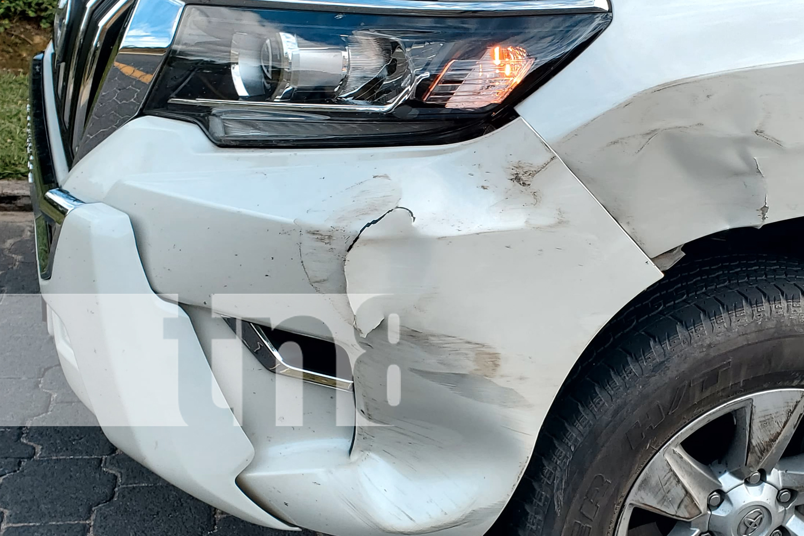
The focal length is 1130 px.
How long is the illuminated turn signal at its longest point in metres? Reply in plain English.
I make the illuminated turn signal about 0.16 meters.
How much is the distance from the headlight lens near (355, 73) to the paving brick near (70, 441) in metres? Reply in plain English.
Estimated: 1.35 meters.
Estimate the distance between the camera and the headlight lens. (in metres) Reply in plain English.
The depth is 1.63 meters.
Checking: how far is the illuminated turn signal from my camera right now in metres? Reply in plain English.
It's roughly 1.59 meters from the lens.
